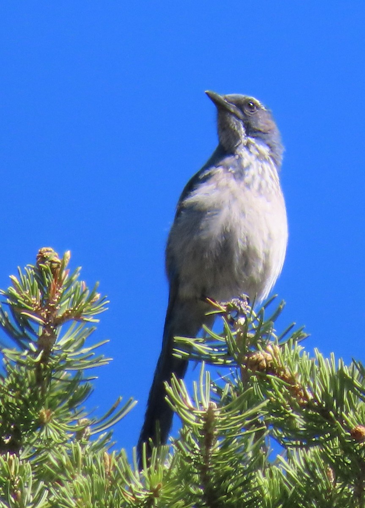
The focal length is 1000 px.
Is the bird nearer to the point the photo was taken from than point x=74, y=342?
no
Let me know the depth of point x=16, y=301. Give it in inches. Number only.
15.5
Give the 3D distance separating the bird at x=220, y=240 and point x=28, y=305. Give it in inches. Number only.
9.6
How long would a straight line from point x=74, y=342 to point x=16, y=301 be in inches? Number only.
1.1
